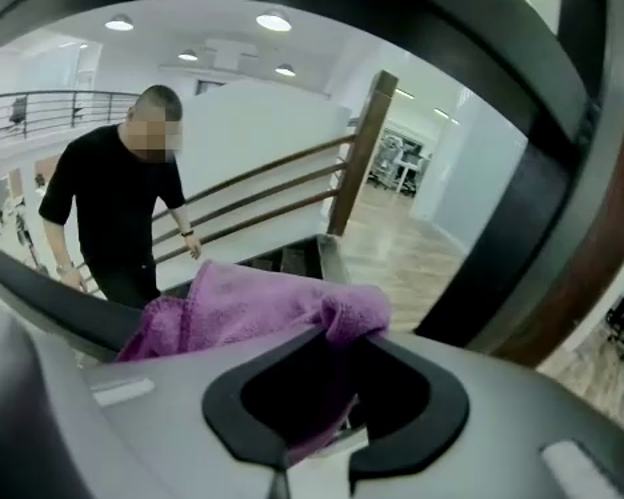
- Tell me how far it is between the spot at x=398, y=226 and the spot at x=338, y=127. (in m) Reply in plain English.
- ~1.46 meters
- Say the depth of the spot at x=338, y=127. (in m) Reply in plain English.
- Estimated at 1.26 meters.
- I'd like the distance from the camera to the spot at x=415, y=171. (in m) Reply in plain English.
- The camera is 4.28 meters from the spot at x=415, y=171.
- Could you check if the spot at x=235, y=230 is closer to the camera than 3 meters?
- Yes.
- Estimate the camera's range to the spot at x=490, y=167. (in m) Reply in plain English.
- Approximately 1.76 meters.
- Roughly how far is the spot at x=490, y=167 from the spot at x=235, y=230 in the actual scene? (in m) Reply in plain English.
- approx 2.91 meters
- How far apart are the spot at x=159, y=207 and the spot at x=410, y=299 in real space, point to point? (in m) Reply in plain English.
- roughly 2.02 meters
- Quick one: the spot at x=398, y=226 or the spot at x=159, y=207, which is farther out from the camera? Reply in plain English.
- The farther one is the spot at x=398, y=226.
